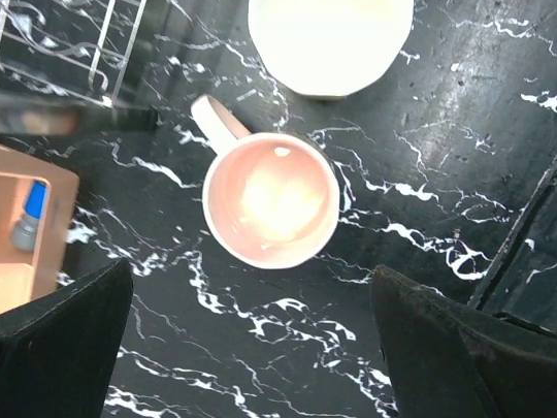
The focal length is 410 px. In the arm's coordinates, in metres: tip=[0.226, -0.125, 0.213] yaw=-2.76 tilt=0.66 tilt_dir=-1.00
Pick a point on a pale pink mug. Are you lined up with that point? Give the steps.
Pale pink mug: pixel (271, 186)
Where the gripper would land if lowered vertically: (286, 193)
Error right in the picture ≈ -0.013 m
Error up in the picture ≈ 0.006 m
Picture right, in the arm's axes = (cos(yaw), sin(yaw)) = (cos(-2.76), sin(-2.76)) = (-0.928, -0.372)
Picture up, in the arm's axes = (-sin(yaw), cos(yaw)) = (0.372, -0.928)
Move = error right · picture right + error up · picture up = -0.013 · (-0.928, -0.372) + 0.006 · (0.372, -0.928) = (0.014, -0.001) m
Target = tip + move = (0.226, -0.125) + (0.014, -0.001) = (0.240, -0.126) m
Distance to move = √(0.014² + (-0.001)²) = 0.014 m
Lined up (within 0.02 m)? 0.014 < 0.02, so yes
